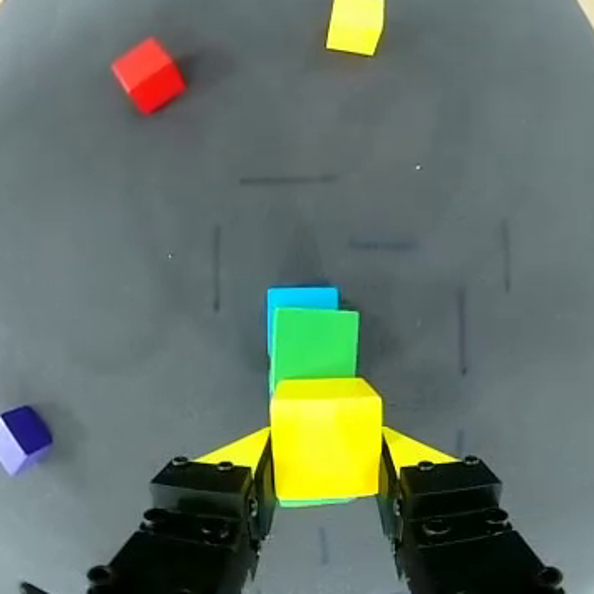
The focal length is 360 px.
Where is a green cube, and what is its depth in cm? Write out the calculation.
Location: (315, 340)
Endpoints: (271, 349), (356, 354)
Span in the image = √((356 − 271)² + (354 − 349)²) = 85 px
True span ≈ 2.9 cm
Depth = focal length × true span / span in the image = 360 × 2.9 / 85 = 12.3 cm
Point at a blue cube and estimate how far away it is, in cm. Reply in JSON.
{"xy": [322, 298], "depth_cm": 14.5}
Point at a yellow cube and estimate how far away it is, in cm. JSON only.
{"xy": [355, 27], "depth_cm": 16.0}
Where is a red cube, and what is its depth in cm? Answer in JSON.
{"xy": [148, 72], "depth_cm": 14.0}
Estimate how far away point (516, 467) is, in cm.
18.4
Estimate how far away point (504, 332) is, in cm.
18.4
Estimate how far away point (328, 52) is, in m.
0.178
